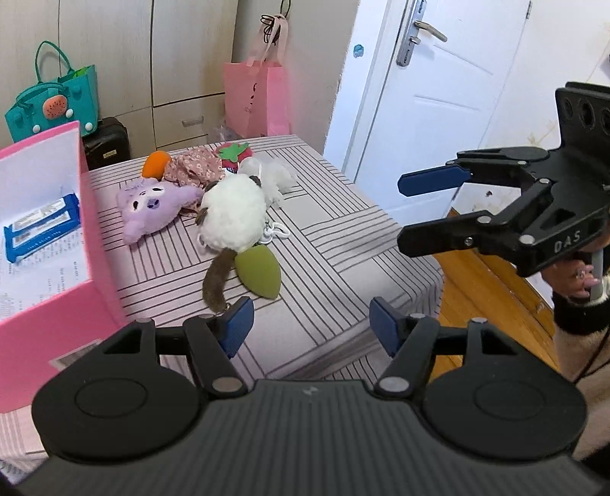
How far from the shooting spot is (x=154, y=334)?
8.3 cm

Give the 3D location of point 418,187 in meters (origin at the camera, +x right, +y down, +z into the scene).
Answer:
(0.081, -0.036, 0.198)

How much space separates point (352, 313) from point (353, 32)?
0.609 m

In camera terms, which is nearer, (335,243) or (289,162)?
(335,243)

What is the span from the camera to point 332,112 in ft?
2.226

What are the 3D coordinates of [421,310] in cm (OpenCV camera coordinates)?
(13.8, 9.0, 32.1)

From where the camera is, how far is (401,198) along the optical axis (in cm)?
112.5

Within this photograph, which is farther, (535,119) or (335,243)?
(535,119)

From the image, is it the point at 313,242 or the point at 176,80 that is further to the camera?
the point at 176,80

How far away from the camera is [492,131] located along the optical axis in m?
1.137

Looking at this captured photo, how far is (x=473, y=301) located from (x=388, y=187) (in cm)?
70.9

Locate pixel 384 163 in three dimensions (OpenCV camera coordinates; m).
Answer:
(0.256, -0.246, 0.913)

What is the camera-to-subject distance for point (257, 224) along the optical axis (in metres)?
0.279

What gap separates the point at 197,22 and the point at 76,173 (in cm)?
87.7

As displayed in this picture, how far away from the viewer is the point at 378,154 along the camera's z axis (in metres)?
0.866

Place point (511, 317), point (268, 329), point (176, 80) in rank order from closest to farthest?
point (268, 329) → point (176, 80) → point (511, 317)

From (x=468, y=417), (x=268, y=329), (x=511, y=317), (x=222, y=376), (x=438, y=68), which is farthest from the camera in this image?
(x=511, y=317)

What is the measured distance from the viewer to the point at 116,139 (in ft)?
2.338

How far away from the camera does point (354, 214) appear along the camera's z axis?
396 millimetres

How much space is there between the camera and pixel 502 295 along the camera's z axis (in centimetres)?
122.6

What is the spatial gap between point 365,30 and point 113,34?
823 millimetres

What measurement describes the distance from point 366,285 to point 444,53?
82.3 centimetres

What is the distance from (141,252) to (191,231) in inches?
2.60
